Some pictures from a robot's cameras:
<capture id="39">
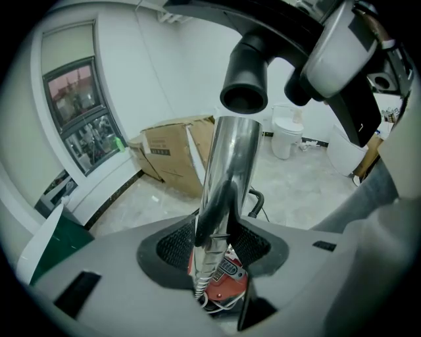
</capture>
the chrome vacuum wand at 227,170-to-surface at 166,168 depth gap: 68.8 centimeters.
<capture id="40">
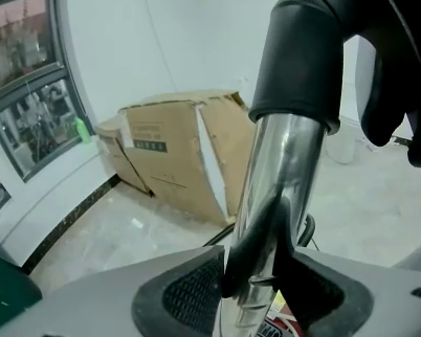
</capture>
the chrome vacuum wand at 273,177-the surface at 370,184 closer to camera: The chrome vacuum wand at 273,177.
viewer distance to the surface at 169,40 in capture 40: 143.4 centimeters.
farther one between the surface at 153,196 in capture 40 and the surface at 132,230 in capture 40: The surface at 153,196 in capture 40.
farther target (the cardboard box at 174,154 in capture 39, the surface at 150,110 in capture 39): The surface at 150,110 in capture 39.
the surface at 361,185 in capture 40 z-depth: 80.2 centimeters.
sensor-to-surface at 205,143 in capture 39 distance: 62.4 centimeters.
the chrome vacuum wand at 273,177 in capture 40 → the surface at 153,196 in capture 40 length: 122.8 centimeters.
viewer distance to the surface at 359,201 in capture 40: 72.1 centimeters.
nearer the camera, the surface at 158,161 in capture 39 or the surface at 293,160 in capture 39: The surface at 158,161 in capture 39.
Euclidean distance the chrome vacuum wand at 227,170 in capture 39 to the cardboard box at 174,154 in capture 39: 58.0 centimeters.
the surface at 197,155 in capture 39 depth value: 59.6 centimeters.
